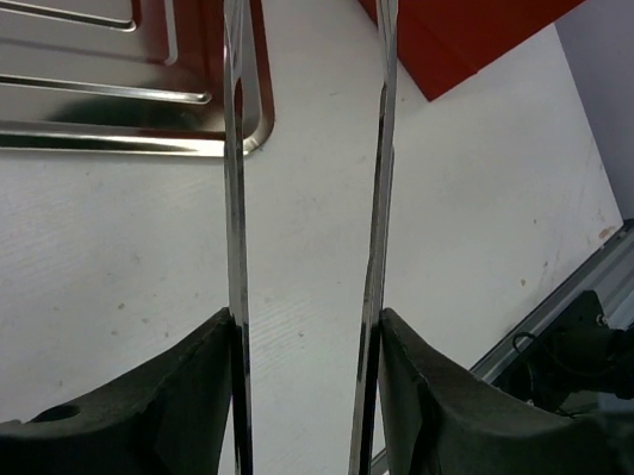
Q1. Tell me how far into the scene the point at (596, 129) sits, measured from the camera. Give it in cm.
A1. 64.4 centimeters

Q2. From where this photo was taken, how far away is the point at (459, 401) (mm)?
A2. 77 millimeters

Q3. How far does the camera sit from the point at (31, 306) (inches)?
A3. 10.0 inches

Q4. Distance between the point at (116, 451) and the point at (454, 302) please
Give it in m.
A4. 0.397 meters

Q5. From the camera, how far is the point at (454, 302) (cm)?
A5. 42.4 centimeters

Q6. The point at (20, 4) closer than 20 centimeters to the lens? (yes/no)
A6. no

